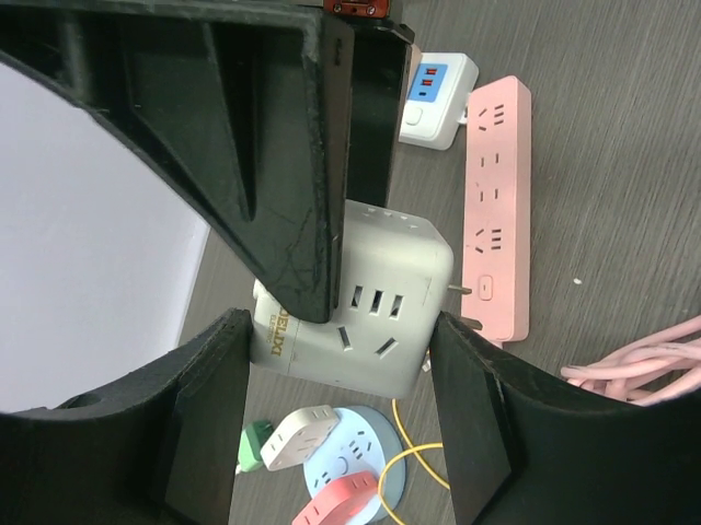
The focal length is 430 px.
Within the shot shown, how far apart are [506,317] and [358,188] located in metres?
0.177

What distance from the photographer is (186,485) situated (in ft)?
0.280

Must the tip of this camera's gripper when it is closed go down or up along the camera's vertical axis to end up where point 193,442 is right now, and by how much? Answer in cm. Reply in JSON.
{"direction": "down", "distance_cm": 1.9}

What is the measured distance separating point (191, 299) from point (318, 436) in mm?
366

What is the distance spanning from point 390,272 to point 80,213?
572mm

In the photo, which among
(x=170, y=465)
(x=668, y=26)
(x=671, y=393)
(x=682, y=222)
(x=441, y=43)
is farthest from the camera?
(x=441, y=43)

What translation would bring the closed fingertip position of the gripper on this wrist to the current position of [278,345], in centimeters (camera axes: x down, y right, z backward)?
(0.7, -1.9, 1.4)

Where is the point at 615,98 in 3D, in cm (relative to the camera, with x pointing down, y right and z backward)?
(-11.8, 18.7, -30.3)

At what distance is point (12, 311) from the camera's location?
1.763 feet

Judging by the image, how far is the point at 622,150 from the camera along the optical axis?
29.5cm

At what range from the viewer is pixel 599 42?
0.316 m

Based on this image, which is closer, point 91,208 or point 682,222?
point 682,222

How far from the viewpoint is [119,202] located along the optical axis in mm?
590

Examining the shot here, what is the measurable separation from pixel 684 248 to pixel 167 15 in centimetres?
30.5

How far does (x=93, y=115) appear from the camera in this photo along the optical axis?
0.099 meters

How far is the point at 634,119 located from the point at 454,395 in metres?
0.280

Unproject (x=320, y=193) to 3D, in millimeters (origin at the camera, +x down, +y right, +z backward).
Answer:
(-16, -7, -98)

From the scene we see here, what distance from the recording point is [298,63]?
0.090m

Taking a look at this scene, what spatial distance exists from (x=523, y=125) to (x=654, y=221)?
112 millimetres

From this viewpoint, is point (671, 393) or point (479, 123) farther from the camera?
point (479, 123)

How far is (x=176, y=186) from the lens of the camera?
0.108 meters

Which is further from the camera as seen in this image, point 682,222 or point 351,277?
point 682,222

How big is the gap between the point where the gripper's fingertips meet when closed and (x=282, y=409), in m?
0.375

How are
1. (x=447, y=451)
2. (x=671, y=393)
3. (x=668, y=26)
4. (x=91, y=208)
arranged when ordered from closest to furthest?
1. (x=447, y=451)
2. (x=671, y=393)
3. (x=668, y=26)
4. (x=91, y=208)

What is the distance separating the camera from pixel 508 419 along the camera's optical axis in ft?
0.251

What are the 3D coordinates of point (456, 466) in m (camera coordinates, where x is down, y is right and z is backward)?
(0.053, 0.028, -0.113)

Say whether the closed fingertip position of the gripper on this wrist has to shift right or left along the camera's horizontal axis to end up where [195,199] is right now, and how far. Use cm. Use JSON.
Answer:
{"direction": "left", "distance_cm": 3.7}
